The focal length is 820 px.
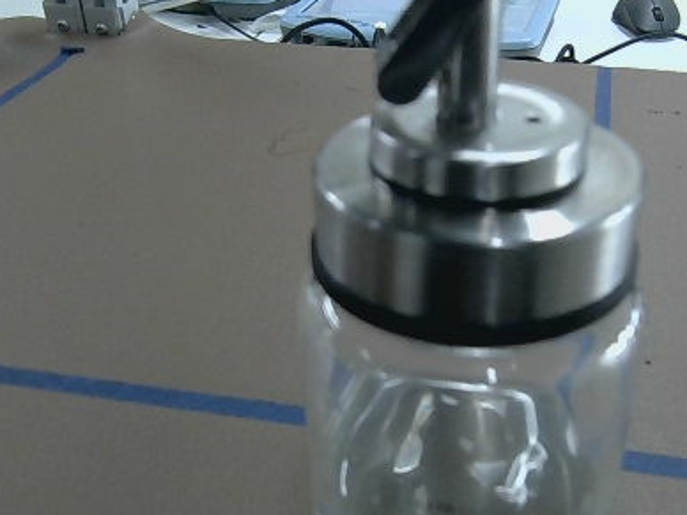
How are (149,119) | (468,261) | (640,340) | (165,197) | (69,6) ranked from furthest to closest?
(69,6) → (149,119) → (165,197) → (640,340) → (468,261)

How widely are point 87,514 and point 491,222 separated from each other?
0.716 feet

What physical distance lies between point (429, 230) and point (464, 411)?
32 millimetres

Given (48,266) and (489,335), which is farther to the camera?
(48,266)

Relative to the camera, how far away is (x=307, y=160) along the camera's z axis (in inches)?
19.46

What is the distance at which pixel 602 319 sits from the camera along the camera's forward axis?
0.14 m

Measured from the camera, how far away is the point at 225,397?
325mm

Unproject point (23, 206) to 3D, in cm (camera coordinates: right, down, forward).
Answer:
(-17.2, -2.7, 46.1)

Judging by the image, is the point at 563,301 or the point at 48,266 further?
the point at 48,266

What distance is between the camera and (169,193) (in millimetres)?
467

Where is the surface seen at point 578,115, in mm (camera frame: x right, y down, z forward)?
(35, -21, 122)

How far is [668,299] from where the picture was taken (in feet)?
1.20

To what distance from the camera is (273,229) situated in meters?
0.43

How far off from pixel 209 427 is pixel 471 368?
207 mm

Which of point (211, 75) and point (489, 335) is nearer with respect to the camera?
point (489, 335)

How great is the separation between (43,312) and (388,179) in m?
0.29

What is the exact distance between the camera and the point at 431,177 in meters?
0.12

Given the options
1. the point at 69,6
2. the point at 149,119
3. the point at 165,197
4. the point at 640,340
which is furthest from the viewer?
the point at 69,6

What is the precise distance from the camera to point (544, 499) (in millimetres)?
137

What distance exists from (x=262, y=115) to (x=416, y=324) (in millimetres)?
446

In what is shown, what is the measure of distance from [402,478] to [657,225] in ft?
1.08

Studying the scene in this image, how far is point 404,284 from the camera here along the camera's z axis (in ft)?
0.39

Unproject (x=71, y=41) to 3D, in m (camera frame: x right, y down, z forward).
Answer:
(-0.209, -0.167, 0.665)
